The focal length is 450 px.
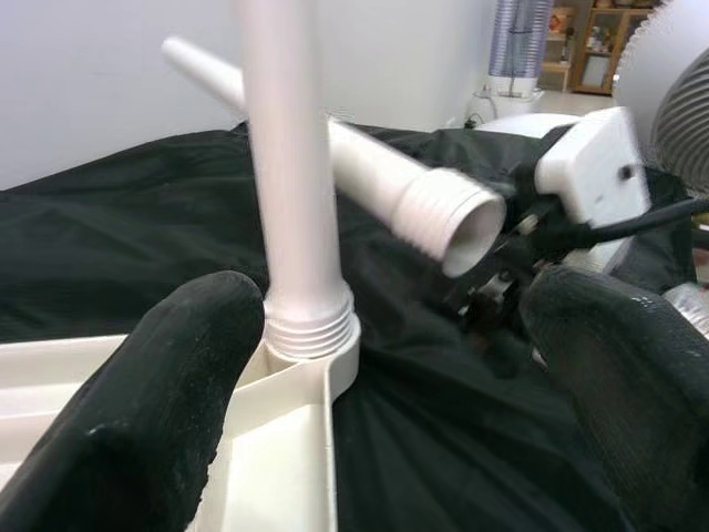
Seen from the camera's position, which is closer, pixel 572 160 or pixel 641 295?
pixel 641 295

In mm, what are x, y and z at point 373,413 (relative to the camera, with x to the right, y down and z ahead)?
(9, 87, 261)

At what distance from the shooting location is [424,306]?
0.332m

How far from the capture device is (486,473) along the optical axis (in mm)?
228

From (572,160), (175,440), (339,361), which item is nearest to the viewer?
(175,440)

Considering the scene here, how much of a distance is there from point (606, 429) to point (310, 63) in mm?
187

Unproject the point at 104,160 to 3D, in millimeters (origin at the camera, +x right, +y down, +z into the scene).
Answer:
(-290, -120, 506)

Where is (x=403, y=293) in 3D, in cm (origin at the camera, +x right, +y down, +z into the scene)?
(3.5, 2.2, 34.5)

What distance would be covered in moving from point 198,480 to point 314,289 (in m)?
0.179

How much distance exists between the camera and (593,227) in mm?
194

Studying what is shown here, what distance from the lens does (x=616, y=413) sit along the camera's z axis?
0.071 metres

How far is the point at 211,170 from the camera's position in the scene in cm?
58.4

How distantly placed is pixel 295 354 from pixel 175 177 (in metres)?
0.391

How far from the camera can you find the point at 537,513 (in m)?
0.209

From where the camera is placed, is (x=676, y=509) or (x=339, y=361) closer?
(x=676, y=509)

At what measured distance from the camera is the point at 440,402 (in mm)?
266

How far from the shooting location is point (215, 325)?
7.7 centimetres

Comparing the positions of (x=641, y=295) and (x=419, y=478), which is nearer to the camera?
(x=641, y=295)

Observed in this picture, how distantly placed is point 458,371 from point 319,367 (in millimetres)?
93

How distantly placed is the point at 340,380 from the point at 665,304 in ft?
0.689

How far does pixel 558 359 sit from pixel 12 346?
294 mm

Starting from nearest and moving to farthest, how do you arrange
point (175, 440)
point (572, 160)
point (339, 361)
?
point (175, 440)
point (572, 160)
point (339, 361)

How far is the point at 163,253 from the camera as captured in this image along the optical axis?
393 mm
